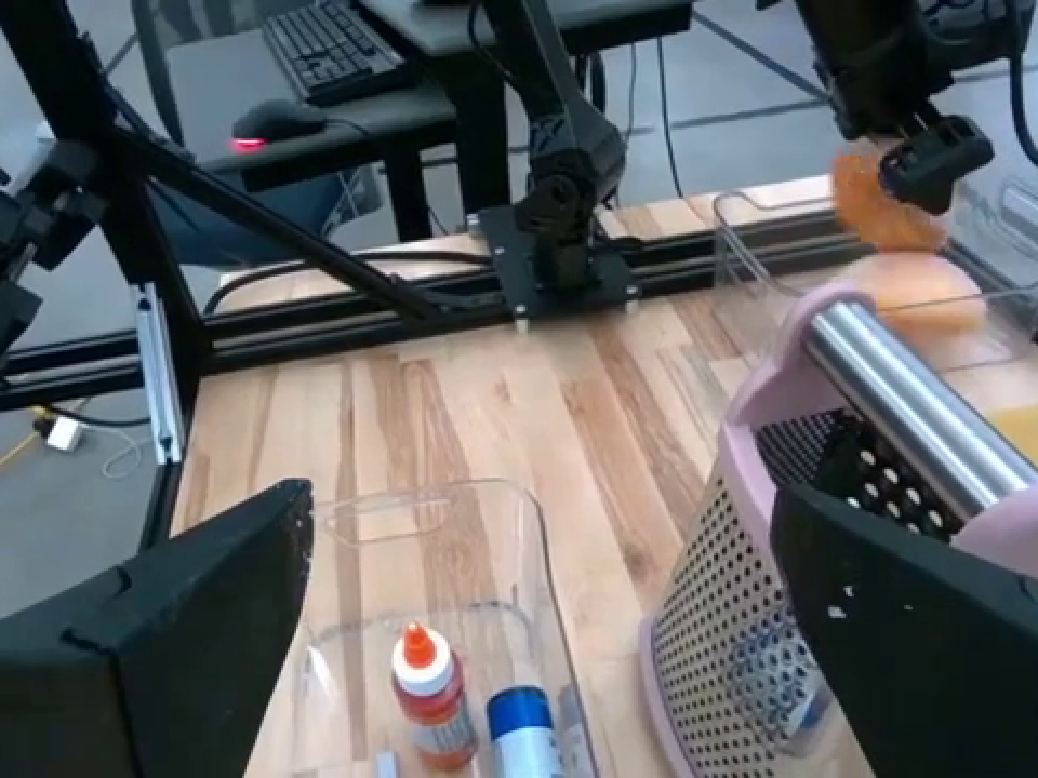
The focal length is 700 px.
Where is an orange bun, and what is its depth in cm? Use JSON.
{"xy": [892, 223], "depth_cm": 53.5}
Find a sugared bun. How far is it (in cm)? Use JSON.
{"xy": [924, 292], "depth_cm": 54.9}
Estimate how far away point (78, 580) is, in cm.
158.1
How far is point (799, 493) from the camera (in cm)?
10.1
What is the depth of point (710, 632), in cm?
31.9
